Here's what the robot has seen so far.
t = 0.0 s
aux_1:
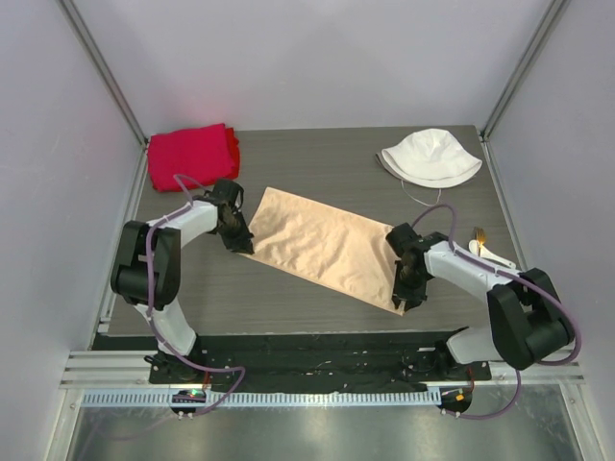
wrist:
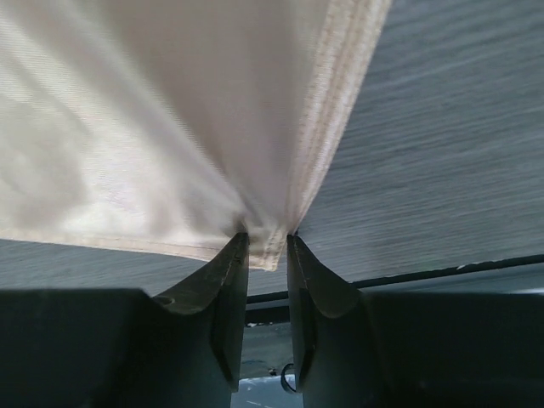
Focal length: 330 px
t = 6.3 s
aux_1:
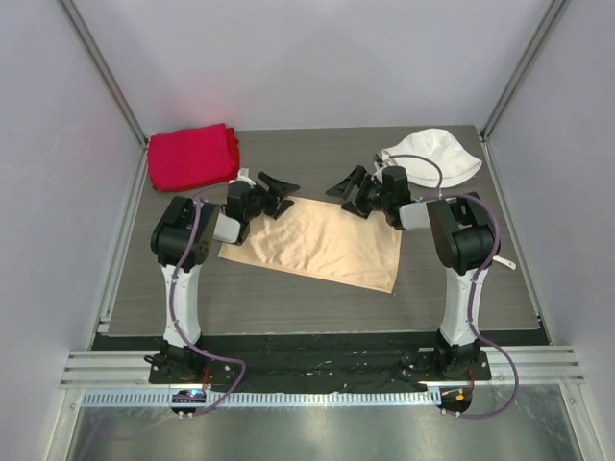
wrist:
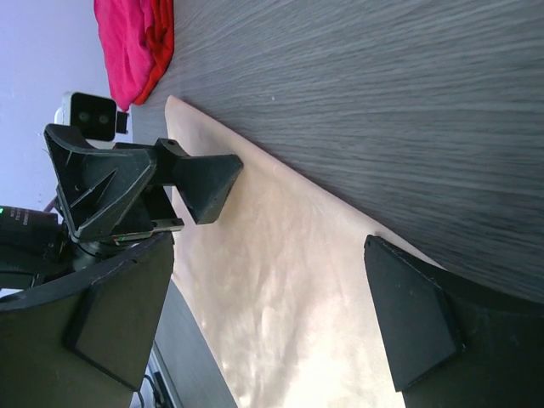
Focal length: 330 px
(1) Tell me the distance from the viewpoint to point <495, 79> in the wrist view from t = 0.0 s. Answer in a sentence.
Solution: Point <495, 79> in the wrist view from t = 0.0 s sits about 0.098 m away.
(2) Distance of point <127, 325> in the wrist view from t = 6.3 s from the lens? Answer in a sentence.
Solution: I'd say 0.105 m.
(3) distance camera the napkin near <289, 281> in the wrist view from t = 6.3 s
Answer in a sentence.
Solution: I'd say 0.215 m.
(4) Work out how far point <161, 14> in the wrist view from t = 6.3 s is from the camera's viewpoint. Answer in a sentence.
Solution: It's 0.367 m away.
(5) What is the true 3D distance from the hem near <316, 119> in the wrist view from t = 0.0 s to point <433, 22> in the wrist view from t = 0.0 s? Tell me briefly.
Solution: roughly 0.040 m
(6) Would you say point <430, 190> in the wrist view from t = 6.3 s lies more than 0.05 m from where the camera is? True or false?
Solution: true
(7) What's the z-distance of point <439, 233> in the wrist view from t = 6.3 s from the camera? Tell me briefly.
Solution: About 0.125 m.
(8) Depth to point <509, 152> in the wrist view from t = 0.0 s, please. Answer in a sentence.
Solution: The camera is 0.118 m from point <509, 152> in the wrist view from t = 0.0 s.
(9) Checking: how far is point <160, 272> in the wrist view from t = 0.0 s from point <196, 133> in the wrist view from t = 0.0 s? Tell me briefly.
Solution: ~0.094 m
